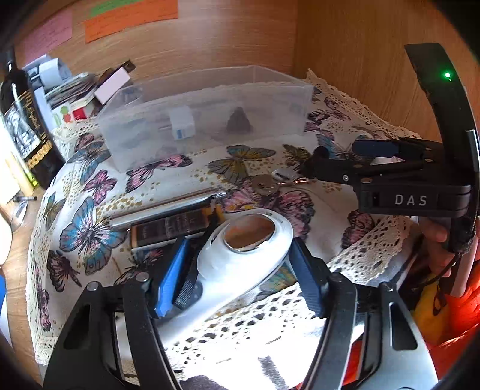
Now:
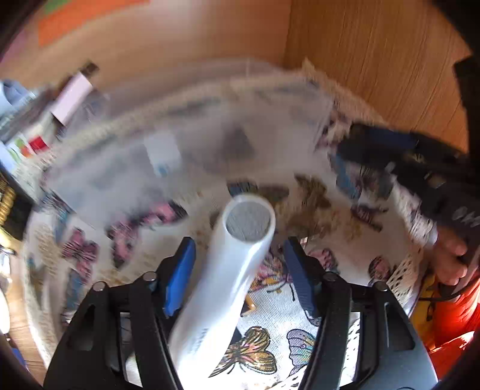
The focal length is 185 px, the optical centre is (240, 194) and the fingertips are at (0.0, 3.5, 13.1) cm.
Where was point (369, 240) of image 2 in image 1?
[349, 195]
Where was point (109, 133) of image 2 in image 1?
[140, 111]
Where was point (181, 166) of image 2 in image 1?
[194, 135]
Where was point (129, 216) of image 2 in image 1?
[147, 162]
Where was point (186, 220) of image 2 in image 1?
[190, 165]
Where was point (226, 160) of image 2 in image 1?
[229, 133]
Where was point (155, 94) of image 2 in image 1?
[179, 88]
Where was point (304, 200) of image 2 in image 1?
[288, 160]
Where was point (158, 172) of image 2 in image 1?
[176, 135]
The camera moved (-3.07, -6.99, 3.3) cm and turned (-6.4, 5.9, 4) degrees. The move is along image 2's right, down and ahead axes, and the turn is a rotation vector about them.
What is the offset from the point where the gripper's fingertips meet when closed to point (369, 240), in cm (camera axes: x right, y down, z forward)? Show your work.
In image 1: (349, 195)
Lens distortion: too large to triangulate
Depth ≈ 14.3 cm
Right of the camera ≈ 12.5 cm
Down from the camera ≈ 4.5 cm
Offset = (right, down, depth) - fingertips = (12.5, 4.5, 14.3) - (0.0, 3.5, 13.1) = (12.5, 1.0, 1.2) cm
If I closed now, would that point be between the fingertips? no
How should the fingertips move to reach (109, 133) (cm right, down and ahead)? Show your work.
In image 1: (140, 111)
Lens distortion: too large to triangulate
Depth ≈ 20.5 cm
Right of the camera ≈ -18.7 cm
Down from the camera ≈ -8.6 cm
Offset = (right, down, depth) - fingertips = (-18.7, -8.6, 20.5) - (0.0, 3.5, 13.1) = (-18.7, -12.1, 7.4) cm
If I closed now, would that point be between the fingertips? no
